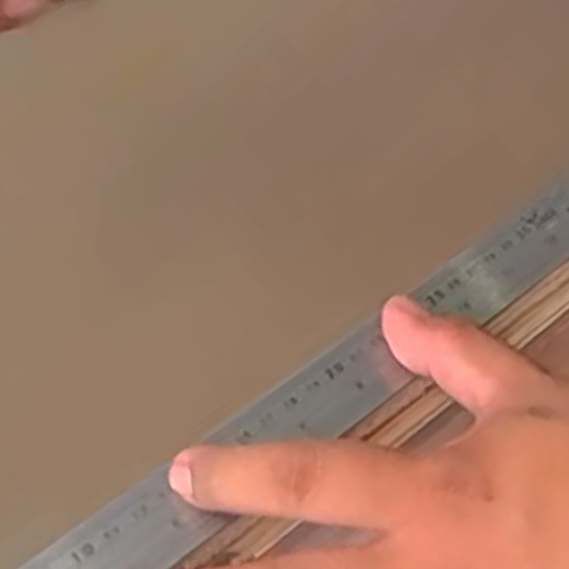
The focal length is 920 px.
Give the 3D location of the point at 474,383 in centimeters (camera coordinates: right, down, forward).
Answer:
(5.8, 3.1, 28.1)

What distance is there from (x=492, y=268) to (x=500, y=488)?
4.78 inches

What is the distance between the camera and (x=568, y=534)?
0.227 m

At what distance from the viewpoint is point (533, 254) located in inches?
13.59

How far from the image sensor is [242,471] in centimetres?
24.2

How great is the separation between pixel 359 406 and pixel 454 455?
57mm

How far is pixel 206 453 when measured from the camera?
25.6 centimetres

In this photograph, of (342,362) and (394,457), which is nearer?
(394,457)

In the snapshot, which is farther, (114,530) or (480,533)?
(114,530)

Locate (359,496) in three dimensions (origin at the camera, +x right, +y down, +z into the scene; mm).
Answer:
(19, 55, 234)

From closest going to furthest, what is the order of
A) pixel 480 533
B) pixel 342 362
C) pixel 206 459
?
pixel 480 533
pixel 206 459
pixel 342 362

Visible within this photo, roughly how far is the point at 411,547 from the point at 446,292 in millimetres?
122

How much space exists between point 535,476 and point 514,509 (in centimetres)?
1.2

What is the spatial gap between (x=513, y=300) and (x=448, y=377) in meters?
0.060

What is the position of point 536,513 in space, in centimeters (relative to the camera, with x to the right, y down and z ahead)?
(6.4, 5.8, 22.9)

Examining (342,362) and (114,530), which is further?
(342,362)

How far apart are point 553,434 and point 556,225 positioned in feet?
0.423

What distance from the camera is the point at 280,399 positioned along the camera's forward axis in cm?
29.5

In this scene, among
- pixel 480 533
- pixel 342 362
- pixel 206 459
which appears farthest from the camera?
pixel 342 362

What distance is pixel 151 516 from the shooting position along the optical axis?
0.265 metres

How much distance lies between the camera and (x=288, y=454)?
0.238 m

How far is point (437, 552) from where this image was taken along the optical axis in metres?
0.229

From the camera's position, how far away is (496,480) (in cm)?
23.7
